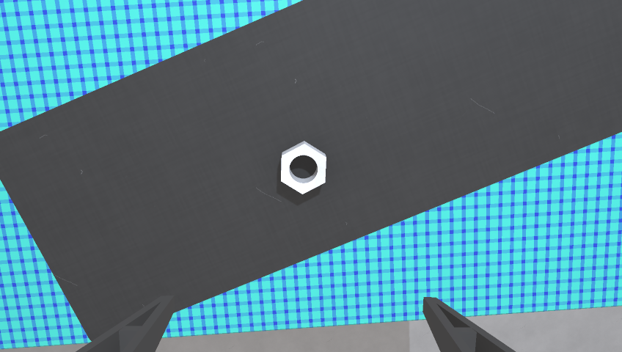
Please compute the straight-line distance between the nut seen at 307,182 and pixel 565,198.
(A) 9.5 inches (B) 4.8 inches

(A)

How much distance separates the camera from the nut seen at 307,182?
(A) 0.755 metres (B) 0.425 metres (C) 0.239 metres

(B)

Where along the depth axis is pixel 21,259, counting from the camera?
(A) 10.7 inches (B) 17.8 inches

(B)

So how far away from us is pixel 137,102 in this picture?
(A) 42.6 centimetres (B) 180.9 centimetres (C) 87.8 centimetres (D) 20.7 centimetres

(A)

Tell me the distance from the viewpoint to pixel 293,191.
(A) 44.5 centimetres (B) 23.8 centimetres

(A)

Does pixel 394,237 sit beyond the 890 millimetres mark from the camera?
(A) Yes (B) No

(B)

